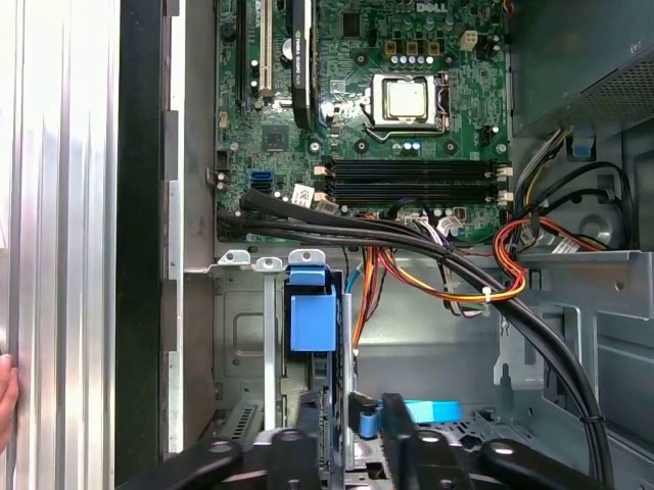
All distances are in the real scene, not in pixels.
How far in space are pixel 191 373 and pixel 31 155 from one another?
244 mm

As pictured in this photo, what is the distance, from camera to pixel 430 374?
348mm

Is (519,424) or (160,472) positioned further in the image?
(519,424)

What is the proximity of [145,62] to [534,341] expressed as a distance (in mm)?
255

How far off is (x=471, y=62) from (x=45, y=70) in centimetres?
37.0

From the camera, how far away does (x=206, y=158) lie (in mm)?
306

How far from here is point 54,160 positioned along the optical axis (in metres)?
0.345

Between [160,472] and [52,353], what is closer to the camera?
[160,472]

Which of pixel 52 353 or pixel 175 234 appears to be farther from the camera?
pixel 52 353

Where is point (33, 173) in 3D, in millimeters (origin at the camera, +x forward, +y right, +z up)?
(343, -253, 66)

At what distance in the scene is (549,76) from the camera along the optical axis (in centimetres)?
29.7

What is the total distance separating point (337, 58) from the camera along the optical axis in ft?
1.116

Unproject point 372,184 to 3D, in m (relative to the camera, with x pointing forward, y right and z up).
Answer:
(0.330, 0.037, 0.054)

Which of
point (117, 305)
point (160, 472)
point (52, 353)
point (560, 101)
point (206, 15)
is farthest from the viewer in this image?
point (52, 353)

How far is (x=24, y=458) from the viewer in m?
0.337

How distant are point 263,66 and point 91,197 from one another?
0.184 meters

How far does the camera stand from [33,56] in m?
0.349

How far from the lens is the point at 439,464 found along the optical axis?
93mm

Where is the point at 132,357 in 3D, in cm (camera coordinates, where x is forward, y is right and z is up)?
(17.0, -8.3, -4.6)

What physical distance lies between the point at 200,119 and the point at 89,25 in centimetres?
16.9

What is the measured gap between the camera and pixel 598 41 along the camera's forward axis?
24.4 centimetres

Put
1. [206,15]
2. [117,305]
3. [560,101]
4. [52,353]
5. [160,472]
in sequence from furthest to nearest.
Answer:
[52,353] > [206,15] > [560,101] > [117,305] > [160,472]

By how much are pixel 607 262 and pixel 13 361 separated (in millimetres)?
445
